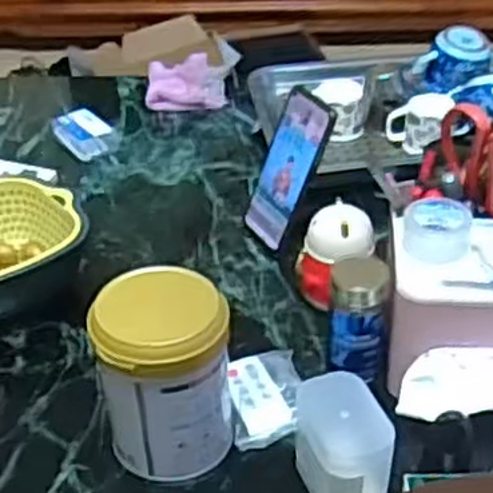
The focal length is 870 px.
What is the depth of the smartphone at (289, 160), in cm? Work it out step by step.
Edges: (317, 98), (258, 240)
True size across the line of sight ~ 15.7 cm
Size in pixels = sqrt((317 - 258)**2 + (240 - 98)**2) = 154 px
Depth = focal length * true size / size in pixels = 870 * 15.7 / 154 = 88.7 cm
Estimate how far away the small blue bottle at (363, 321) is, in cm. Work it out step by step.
Edges: (374, 255), (365, 383)
True size across the line of sight ~ 10.8 cm
Size in pixels = sqrt((374 - 365)**2 + (383 - 255)**2) = 128 px
Depth = focal length * true size / size in pixels = 870 * 10.8 / 128 = 73.4 cm
